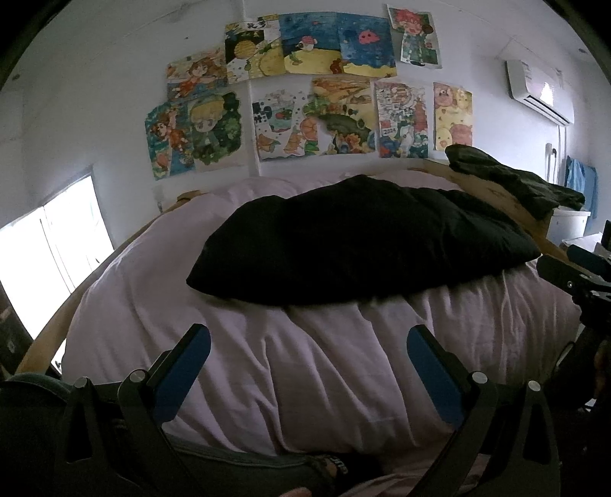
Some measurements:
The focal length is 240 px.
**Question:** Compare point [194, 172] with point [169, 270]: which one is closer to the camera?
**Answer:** point [169, 270]

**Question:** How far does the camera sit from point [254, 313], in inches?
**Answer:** about 11 inches

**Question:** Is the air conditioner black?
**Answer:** No, it's white.

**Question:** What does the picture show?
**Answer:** A gripper faces a bed with pale bedding and a dark piece of fabric on it, below a white wall with colourful pictures and an air conditioner.

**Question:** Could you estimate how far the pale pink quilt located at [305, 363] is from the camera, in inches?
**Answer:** about 9 inches

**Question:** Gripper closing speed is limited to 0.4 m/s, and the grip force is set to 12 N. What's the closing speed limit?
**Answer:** The closing speed limit is 0.4 m/s.

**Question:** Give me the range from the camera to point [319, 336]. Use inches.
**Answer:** about 10 inches

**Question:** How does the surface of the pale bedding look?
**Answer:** It is plain, with soft wrinkles and folds.

